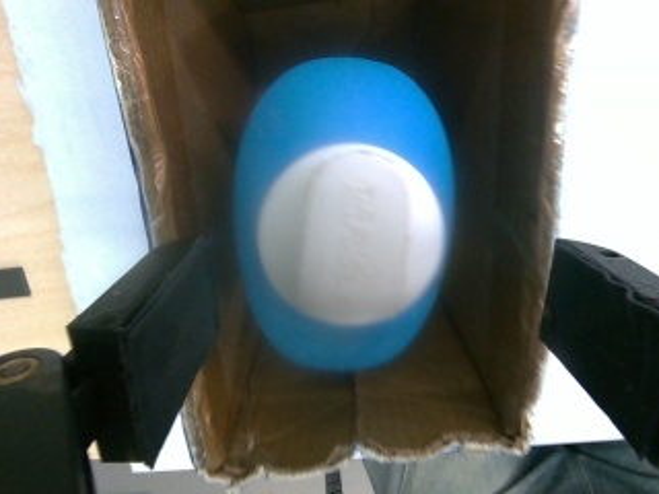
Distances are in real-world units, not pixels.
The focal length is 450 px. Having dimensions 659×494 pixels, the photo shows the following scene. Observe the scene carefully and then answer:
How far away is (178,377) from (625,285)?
0.258ft

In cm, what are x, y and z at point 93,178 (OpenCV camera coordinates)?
(-14.8, -4.3, 28.1)

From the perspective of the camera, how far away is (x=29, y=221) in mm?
302

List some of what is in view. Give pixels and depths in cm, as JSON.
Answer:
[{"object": "blue bottle", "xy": [347, 213], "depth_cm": 10.4}]

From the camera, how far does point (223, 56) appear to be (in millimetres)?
177

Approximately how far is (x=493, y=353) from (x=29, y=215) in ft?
1.002

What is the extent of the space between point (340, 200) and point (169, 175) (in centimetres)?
4.3

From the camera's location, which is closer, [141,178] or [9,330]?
[141,178]

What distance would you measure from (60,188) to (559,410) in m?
0.364

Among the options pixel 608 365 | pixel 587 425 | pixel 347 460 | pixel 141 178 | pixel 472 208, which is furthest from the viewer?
pixel 587 425

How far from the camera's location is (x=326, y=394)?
145 millimetres

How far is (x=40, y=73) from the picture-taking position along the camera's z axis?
259mm

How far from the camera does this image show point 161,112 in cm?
11.0

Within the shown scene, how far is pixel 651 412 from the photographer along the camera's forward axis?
6.9 cm

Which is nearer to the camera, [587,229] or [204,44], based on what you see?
[204,44]

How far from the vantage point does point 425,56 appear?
0.689 feet

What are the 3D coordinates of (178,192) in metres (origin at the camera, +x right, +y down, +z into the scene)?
(-0.034, -0.012, 0.100)

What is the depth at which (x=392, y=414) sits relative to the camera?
13.4 centimetres
